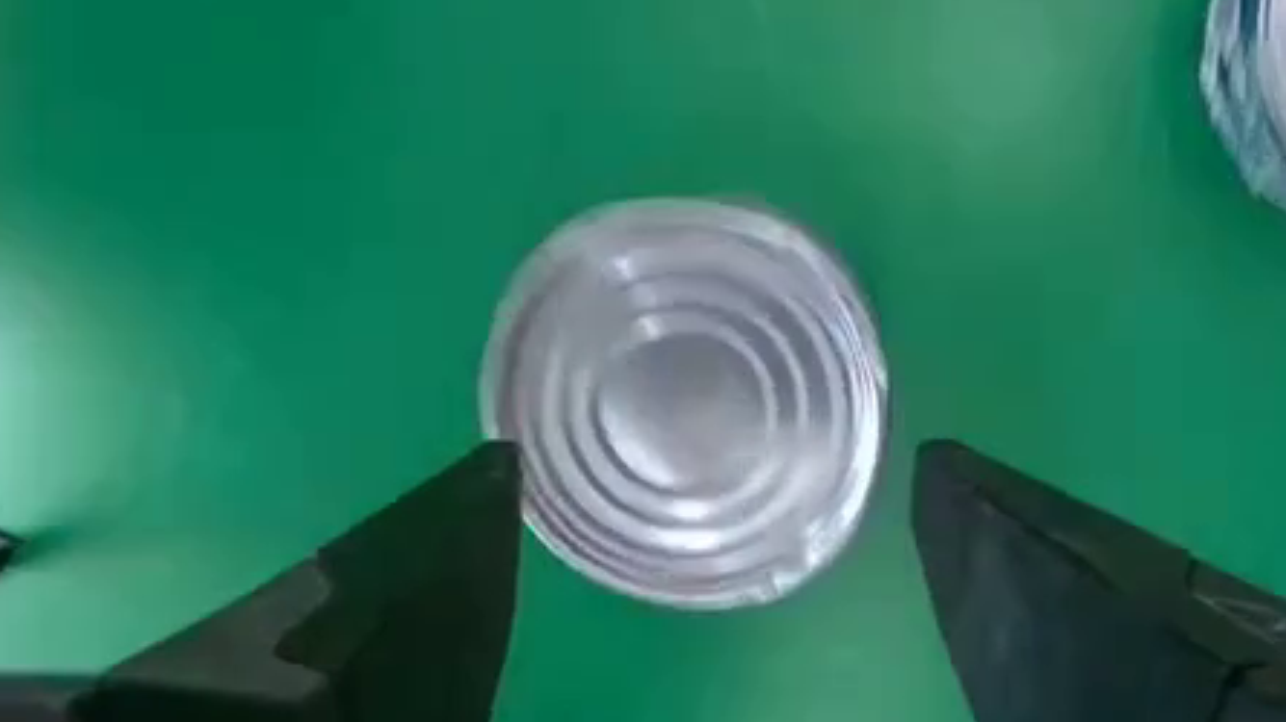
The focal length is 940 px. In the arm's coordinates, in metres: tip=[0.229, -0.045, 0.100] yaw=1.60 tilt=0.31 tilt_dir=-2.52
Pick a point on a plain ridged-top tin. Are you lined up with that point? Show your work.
Plain ridged-top tin: at (686, 399)
Going straight down, the gripper lands at: (758, 377)
Gap right in the image ≈ -0.015 m
Gap up in the image ≈ -0.005 m
Image right, in the arm's axes = (cos(yaw), sin(yaw)) = (cos(1.60), sin(1.60)) = (-0.029, 1.000)
Image up, in the arm's axes = (-sin(yaw), cos(yaw)) = (-1.000, -0.029)
Move = gap right * image right + gap up * image up = -0.015 * (-0.029, 1.000) + (-0.005) * (-1.000, -0.029) = (0.005, -0.015) m
New position = tip + move = (0.229, -0.045) + (0.005, -0.015) = (0.234, -0.060) m
Length of the move = sqrt(0.005^2 + (-0.015)^2) = 0.016 m
Lined up (within 0.02 m)? 0.016 < 0.02, so yes
